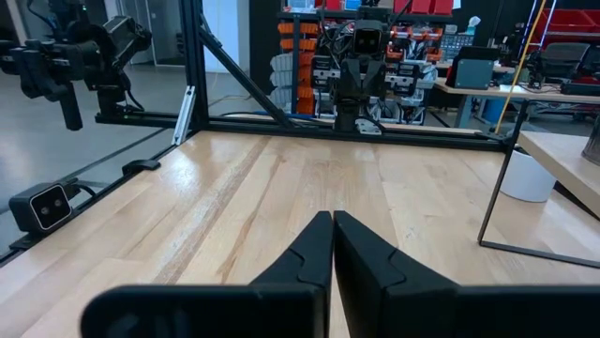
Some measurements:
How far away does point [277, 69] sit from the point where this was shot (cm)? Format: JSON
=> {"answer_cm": 278.9}
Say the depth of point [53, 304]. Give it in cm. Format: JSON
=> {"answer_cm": 27.1}
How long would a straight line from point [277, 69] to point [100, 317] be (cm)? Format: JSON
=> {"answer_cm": 292.0}
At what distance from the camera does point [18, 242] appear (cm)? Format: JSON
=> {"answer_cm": 34.1}
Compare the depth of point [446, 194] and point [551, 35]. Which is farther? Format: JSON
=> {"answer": "point [551, 35]"}
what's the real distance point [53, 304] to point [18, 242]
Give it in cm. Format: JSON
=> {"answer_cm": 12.7}
